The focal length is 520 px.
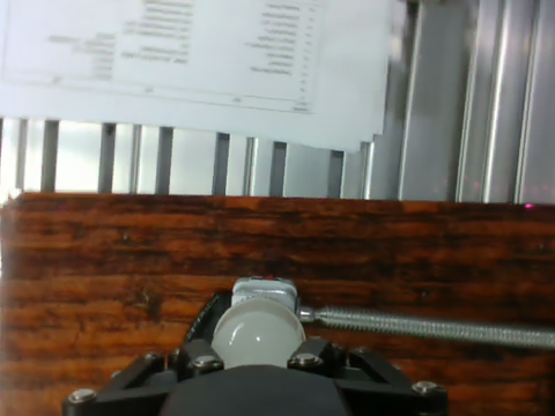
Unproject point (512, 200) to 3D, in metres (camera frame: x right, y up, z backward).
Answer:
(0.159, 0.005, -0.358)

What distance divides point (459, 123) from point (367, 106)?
6.3 cm

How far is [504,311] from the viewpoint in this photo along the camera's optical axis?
35.9cm

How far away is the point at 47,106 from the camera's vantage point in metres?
0.355

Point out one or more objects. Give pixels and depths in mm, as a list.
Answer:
- white socket block [265, 287]: 336 mm
- light bulb [257, 327]: 245 mm
- long threaded screw [436, 329]: 342 mm
- printed sheet [170, 58]: 352 mm

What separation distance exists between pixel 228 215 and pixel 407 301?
5.35 inches

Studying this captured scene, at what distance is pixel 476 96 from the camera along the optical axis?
35.5 cm

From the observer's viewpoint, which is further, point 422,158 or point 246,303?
point 422,158

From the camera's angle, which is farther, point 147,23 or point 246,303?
point 147,23

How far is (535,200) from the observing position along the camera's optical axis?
1.173 ft

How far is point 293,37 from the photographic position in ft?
1.153

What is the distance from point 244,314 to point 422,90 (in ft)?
0.662

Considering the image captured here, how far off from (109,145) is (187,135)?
0.055m

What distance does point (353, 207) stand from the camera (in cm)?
35.7

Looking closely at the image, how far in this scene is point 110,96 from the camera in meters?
0.354

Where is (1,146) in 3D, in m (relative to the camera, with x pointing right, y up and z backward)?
(-0.191, 0.043, -0.359)

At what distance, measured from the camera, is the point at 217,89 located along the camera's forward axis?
1.159 feet
